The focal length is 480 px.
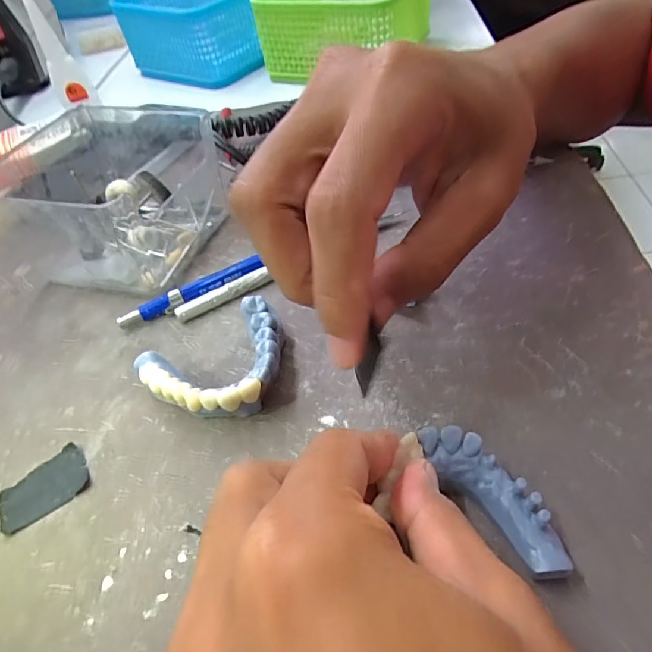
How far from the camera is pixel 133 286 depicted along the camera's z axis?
0.845 feet

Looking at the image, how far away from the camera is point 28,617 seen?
0.526ft

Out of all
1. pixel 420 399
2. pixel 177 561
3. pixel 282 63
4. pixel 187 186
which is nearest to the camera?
pixel 177 561

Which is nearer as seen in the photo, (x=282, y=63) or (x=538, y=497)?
(x=538, y=497)

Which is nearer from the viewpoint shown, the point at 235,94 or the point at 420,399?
the point at 420,399

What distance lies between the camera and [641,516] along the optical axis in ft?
0.494

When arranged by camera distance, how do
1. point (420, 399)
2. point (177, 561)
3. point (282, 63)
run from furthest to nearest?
point (282, 63) → point (420, 399) → point (177, 561)

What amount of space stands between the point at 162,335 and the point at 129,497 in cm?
8.4

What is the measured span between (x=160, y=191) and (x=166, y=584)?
219 mm

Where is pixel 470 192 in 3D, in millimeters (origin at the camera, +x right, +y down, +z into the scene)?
(47, -43, 154)

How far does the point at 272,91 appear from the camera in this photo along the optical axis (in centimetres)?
46.0

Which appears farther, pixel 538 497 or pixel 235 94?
pixel 235 94

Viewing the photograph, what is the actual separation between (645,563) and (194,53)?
1.593 ft

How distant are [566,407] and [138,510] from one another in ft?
0.554

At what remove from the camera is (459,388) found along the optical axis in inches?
7.72

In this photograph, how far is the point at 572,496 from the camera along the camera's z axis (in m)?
0.159

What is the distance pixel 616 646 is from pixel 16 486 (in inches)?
8.58

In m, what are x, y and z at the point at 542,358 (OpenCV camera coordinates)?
(0.093, 0.014, 0.200)

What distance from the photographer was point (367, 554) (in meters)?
0.081

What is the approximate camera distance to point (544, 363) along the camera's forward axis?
0.198 metres

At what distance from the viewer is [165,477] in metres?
0.188

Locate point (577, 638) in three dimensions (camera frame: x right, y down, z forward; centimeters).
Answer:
(7.4, 9.1, 13.2)
